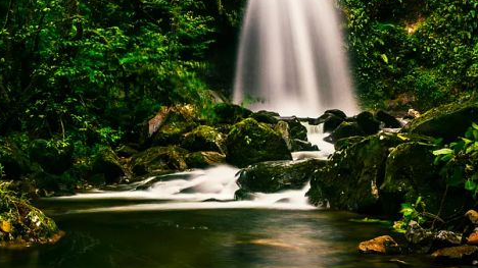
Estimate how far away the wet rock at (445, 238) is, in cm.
517.6
